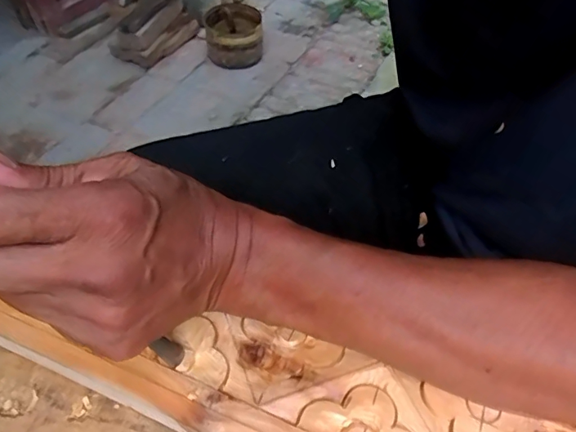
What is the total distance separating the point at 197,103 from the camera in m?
1.22

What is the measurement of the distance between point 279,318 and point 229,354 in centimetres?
4.0

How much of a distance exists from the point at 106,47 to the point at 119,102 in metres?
0.28

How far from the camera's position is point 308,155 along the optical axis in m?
0.42

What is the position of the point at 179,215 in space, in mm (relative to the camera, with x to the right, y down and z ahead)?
(-51, 0, 222)

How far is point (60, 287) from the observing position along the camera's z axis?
19.5cm

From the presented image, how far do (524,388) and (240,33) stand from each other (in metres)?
1.20

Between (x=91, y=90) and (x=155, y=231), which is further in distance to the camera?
(x=91, y=90)

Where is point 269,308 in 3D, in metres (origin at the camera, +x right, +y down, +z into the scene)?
(-0.010, 0.050, 0.256)

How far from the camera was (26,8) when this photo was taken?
4.608 ft

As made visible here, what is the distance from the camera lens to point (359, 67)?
1.34 m

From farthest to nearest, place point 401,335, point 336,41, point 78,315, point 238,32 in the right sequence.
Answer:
point 336,41 → point 238,32 → point 401,335 → point 78,315

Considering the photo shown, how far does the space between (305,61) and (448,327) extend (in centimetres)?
125.8

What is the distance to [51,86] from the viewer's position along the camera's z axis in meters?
1.29

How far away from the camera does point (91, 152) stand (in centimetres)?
111.5

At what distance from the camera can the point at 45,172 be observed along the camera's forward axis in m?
0.21

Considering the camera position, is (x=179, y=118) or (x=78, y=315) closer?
(x=78, y=315)

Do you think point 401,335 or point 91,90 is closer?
point 401,335

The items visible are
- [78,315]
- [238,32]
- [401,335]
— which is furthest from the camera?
[238,32]

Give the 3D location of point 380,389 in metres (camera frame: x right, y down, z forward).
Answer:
(0.051, 0.096, 0.262)

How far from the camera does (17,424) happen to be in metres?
0.28

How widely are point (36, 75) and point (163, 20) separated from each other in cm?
38.6

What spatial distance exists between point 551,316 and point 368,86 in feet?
3.70
